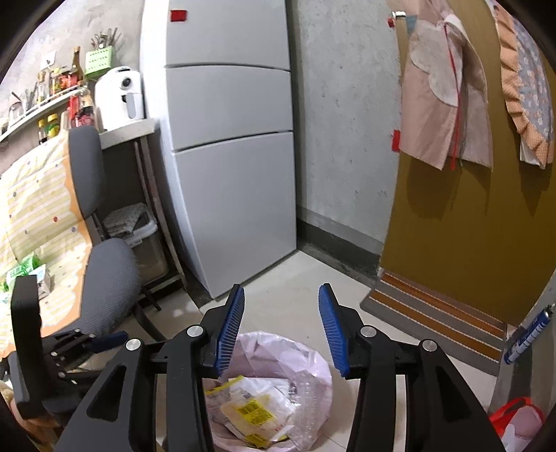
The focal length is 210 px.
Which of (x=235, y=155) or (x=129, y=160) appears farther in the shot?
(x=129, y=160)

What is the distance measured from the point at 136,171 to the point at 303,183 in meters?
0.852

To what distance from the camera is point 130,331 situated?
0.687 m

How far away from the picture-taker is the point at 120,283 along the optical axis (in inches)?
10.92

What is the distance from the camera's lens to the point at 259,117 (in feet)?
2.212

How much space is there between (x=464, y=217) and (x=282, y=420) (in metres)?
0.735

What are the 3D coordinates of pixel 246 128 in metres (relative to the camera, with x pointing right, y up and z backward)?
(-0.114, 0.369, -0.660)

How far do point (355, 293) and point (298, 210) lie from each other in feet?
1.656

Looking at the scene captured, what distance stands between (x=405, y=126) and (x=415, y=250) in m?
0.447

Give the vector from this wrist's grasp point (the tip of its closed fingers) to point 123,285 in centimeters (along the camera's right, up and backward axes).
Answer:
(-25.6, -4.2, -14.4)

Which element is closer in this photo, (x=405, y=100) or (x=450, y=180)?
(x=405, y=100)

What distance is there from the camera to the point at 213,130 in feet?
1.908

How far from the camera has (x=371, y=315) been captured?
0.739 meters

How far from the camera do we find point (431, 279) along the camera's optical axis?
0.670 m

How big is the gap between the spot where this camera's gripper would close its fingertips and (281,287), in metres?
0.806

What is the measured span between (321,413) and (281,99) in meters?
0.934

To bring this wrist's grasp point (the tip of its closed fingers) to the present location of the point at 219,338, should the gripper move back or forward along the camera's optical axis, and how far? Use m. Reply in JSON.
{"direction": "back", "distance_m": 0.054}

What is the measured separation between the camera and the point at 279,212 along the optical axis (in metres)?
0.922

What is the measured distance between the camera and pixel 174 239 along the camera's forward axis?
911 millimetres

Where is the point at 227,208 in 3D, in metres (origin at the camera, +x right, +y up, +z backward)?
(-0.184, 0.102, -0.732)

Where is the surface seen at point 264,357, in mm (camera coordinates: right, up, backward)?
(-35, -267, -423)

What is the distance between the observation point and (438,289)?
664mm

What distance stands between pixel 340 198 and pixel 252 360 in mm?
723

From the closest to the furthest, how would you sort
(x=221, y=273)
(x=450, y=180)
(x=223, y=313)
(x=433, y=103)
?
(x=223, y=313) → (x=433, y=103) → (x=450, y=180) → (x=221, y=273)

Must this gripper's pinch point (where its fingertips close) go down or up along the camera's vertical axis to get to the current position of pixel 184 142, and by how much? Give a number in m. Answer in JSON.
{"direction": "up", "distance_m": 0.313}

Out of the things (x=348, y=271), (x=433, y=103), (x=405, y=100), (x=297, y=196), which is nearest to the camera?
(x=433, y=103)

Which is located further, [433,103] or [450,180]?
[450,180]
